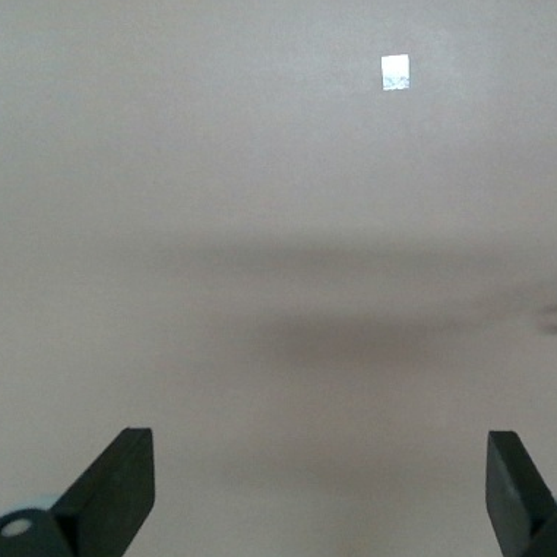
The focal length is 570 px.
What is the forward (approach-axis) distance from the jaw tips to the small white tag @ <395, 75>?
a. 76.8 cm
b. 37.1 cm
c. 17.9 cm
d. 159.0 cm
b.
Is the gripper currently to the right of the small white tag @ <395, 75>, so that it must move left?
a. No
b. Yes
a.
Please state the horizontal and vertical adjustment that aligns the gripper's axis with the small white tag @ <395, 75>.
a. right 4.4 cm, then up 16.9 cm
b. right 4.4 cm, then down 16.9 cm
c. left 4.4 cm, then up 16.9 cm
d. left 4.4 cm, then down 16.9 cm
a.
